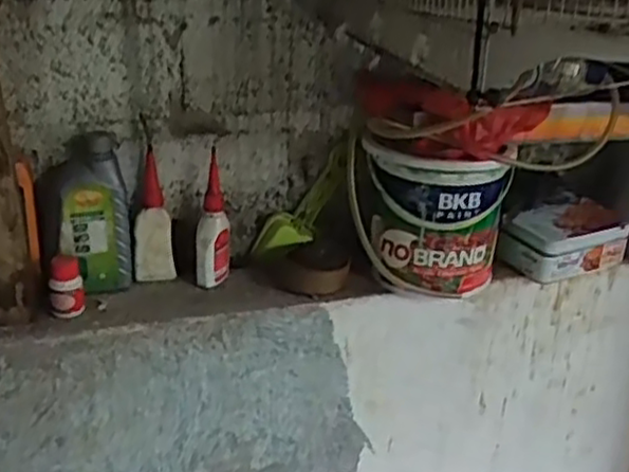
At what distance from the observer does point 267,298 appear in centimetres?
101.5

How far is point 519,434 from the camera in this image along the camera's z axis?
4.100ft

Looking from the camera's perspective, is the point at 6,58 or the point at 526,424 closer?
the point at 6,58

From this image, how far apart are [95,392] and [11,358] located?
11.6 cm

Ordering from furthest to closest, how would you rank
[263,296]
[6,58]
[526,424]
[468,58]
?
[526,424], [263,296], [6,58], [468,58]

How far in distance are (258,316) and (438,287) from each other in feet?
0.801

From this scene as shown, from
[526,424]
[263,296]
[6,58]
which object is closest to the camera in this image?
[6,58]

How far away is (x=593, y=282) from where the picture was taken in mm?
1142

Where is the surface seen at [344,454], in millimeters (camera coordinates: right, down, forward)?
(44, 324, 1118)

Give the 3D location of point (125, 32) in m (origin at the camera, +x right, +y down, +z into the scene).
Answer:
(-0.231, -0.249, 0.910)

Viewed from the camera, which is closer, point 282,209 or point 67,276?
point 67,276

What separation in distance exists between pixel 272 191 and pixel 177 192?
136 mm

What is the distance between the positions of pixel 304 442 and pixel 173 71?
556 mm

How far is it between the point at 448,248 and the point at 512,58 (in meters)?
0.431

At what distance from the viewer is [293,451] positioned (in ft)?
3.603

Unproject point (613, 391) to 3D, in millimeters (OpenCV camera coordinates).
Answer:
(494, 256, 1264)

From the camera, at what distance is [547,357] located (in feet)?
3.871

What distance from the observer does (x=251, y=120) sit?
3.377ft

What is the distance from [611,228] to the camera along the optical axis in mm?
1123

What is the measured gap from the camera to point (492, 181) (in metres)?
0.948

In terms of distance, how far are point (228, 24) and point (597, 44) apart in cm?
46.7

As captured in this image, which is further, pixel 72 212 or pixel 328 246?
pixel 328 246

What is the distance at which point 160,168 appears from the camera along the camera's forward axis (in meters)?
1.010
